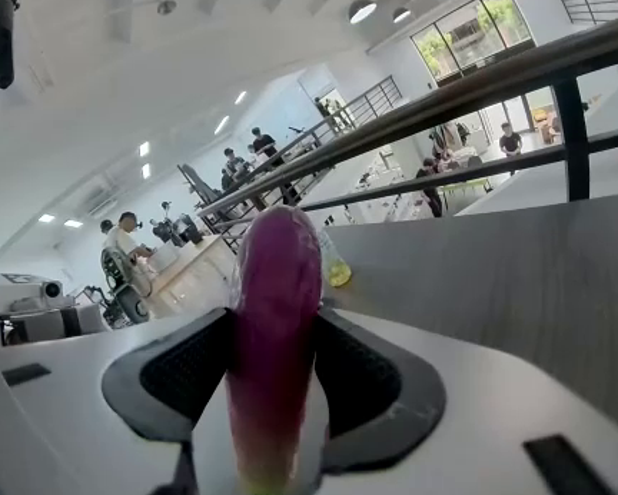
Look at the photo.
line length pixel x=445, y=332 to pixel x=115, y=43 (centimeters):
385.5
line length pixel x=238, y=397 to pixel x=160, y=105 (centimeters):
317.0
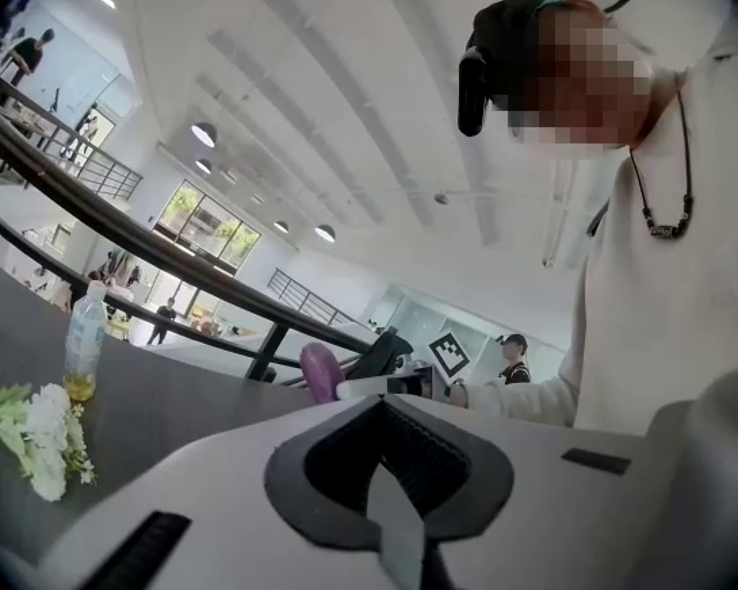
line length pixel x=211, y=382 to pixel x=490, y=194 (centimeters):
339.9
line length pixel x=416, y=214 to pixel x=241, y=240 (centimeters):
570.0
